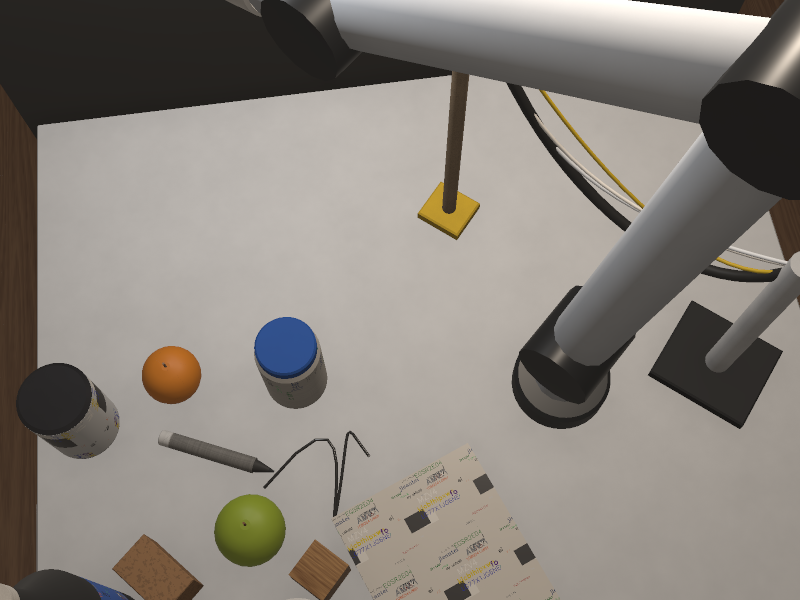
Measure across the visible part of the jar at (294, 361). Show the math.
Real size ≈ 6.5 cm
Edges: (259, 370), (322, 355)
Apparent size = √((322 − 259)² + (370 − 355)²) = 65 px
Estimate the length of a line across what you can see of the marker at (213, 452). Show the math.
Real size ≈ 12.8 cm
Edges: (159, 436), (273, 471)
Apparent size = √((273 − 159)² + (471 − 436)²) = 119 px
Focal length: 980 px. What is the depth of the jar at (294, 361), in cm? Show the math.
Distance from the camera = focal length × real size ÷ apparent size = 980 × 6.5 ÷ 65 = 98.0 cm
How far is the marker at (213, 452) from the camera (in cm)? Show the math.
Distance from the camera = focal length × real size ÷ apparent size = 980 × 12.8 ÷ 119 = 105.4 cm
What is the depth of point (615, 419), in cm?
105.9
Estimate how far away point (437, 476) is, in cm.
102.6
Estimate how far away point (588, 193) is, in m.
0.930
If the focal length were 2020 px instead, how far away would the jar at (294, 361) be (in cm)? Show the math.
Distance from the camera = focal length × real size ÷ apparent size = 2020 × 6.5 ÷ 65 = 202.0 cm
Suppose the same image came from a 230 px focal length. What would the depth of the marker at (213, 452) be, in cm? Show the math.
Distance from the camera = focal length × real size ÷ apparent size = 230 × 12.8 ÷ 119 = 24.7 cm
